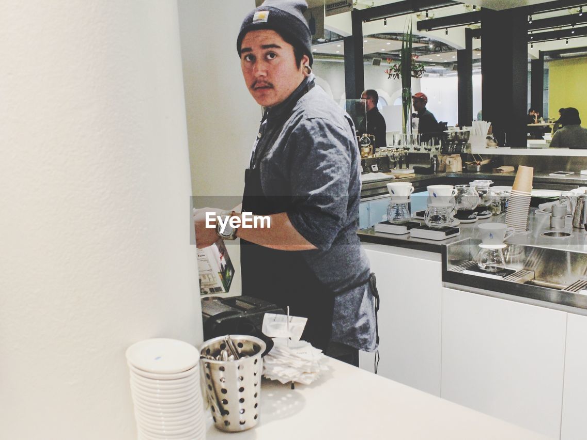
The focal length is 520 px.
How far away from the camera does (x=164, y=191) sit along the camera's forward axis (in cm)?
98

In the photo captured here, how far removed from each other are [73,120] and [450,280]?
6.75 ft

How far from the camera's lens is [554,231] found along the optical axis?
9.45 feet

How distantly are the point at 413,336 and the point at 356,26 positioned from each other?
7.48 meters

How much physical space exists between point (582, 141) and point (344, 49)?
4718 millimetres

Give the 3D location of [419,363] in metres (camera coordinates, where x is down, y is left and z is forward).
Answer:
(0.76, -0.66, 2.72)

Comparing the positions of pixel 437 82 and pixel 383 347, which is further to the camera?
pixel 437 82

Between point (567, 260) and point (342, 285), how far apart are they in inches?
47.9

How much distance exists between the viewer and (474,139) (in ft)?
18.9

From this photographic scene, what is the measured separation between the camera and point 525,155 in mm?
5409

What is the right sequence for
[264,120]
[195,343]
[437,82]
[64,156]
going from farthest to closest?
1. [437,82]
2. [264,120]
3. [195,343]
4. [64,156]

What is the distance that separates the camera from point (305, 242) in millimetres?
1886

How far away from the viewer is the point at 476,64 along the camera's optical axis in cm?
1905

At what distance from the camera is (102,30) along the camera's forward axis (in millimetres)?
864

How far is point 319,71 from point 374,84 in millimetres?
3217

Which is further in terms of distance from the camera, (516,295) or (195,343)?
(516,295)

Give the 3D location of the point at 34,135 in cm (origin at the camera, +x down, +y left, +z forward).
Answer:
(-14, 44, 87)

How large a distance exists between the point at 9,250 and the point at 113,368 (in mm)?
283

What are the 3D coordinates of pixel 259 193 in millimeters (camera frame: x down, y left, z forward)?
(-100, 130, 1983)

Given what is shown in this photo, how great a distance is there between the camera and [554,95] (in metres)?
18.3

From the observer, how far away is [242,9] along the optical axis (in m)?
2.06

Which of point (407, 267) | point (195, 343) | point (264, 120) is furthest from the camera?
point (407, 267)

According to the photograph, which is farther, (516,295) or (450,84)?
(450,84)
